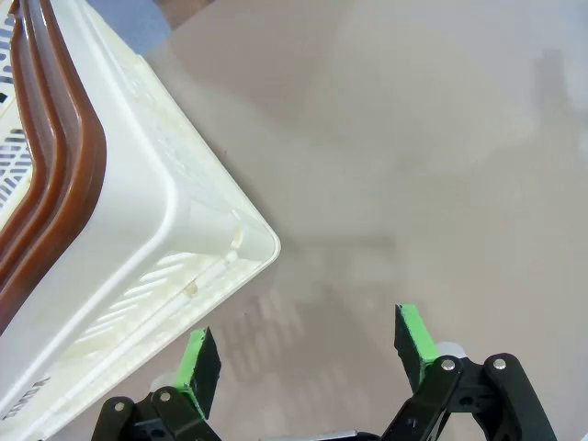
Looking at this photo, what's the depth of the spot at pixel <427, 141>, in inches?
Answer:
About 9.9 inches.
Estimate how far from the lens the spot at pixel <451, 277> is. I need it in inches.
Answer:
About 9.3 inches.
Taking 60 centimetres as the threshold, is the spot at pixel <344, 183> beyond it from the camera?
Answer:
No.
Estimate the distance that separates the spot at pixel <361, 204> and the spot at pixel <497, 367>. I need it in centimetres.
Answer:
About 17.9 centimetres.
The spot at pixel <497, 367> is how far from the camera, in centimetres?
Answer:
About 8.4 centimetres.
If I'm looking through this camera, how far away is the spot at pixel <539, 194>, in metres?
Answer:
About 0.231 metres.
